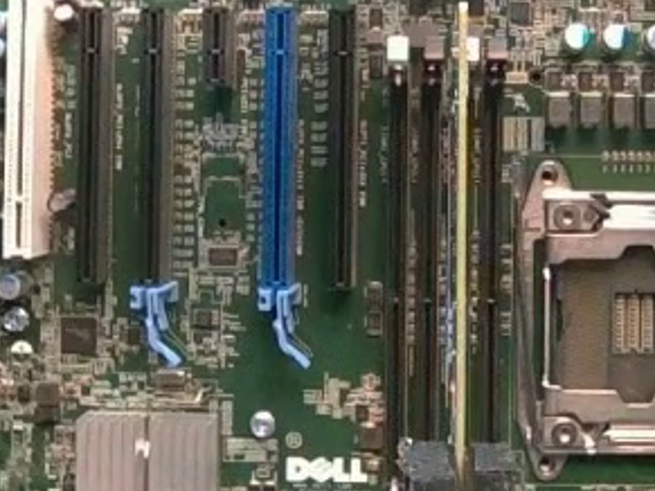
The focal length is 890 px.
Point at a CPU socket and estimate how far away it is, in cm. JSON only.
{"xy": [635, 332], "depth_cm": 28.9}
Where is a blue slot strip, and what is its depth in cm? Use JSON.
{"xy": [280, 298], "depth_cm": 28.0}
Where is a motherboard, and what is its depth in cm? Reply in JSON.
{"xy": [341, 181], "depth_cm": 28.8}
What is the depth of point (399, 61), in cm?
27.7
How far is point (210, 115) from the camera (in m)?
0.294
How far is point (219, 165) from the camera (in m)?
0.294
